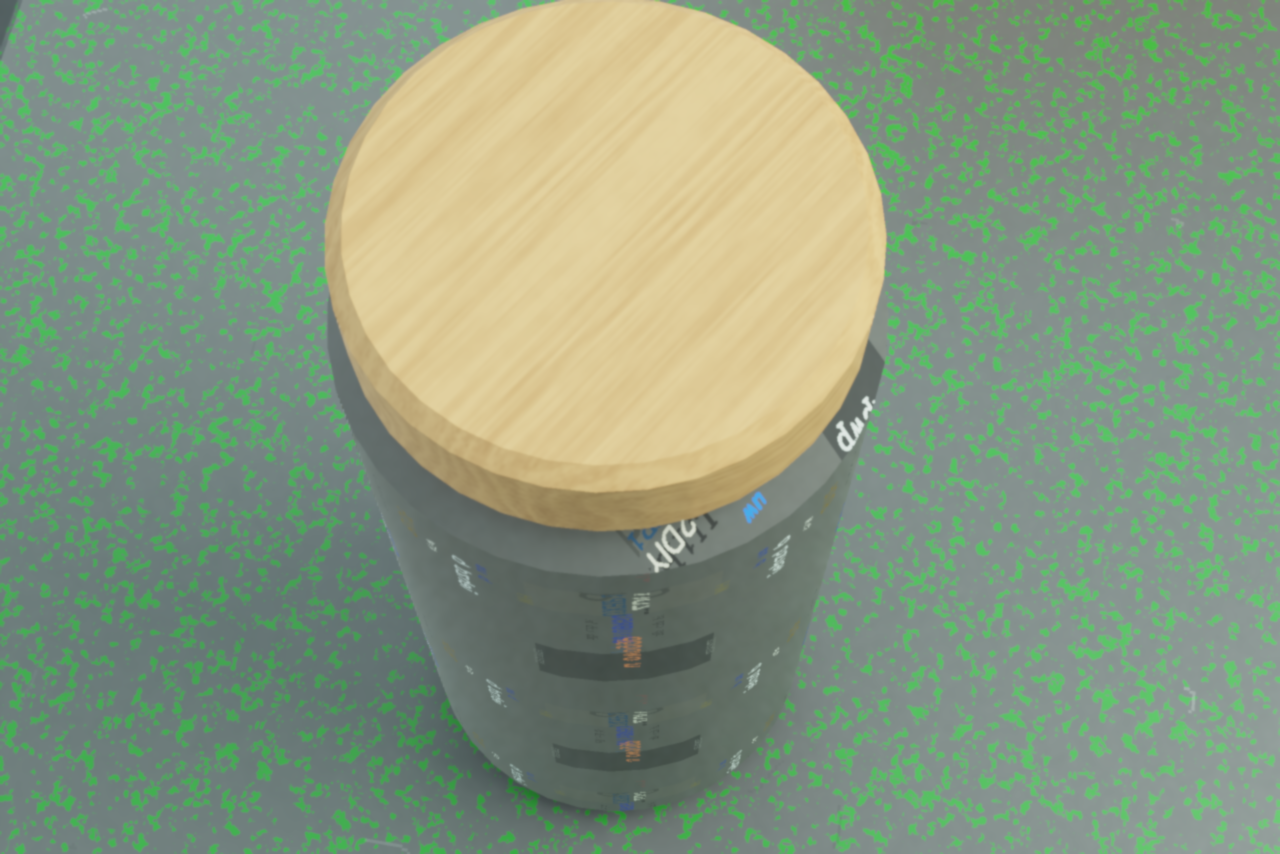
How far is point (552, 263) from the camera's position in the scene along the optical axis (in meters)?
0.186

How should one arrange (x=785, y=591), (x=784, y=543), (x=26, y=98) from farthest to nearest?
1. (x=26, y=98)
2. (x=785, y=591)
3. (x=784, y=543)

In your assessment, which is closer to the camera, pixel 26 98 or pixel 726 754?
pixel 726 754

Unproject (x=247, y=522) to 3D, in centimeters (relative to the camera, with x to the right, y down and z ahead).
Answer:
(-7.0, 1.7, 33.3)

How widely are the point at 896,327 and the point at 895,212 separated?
0.081 ft

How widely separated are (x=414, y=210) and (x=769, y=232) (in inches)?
1.42

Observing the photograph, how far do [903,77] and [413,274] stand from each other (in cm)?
20.6

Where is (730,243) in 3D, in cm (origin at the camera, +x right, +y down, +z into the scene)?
(0.9, -1.8, 18.7)

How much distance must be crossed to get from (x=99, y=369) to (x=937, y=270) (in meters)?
0.158

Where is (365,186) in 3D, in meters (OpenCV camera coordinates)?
(-0.028, -0.025, 0.190)

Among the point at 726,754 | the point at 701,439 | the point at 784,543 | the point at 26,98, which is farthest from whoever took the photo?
the point at 26,98

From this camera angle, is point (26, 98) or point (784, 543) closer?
point (784, 543)

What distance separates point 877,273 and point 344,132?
0.655 feet

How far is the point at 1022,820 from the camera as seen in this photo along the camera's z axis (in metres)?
0.312

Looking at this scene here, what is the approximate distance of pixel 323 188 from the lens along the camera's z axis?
1.179 feet

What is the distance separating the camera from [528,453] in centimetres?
17.8

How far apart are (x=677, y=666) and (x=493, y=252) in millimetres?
67

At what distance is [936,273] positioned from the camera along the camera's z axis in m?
0.352

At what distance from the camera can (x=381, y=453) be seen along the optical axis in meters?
0.198

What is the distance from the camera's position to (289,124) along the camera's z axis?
365mm

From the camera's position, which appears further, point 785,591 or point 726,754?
point 726,754

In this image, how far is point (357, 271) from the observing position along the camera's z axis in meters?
0.186

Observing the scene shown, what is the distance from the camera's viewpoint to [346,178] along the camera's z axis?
7.49 inches
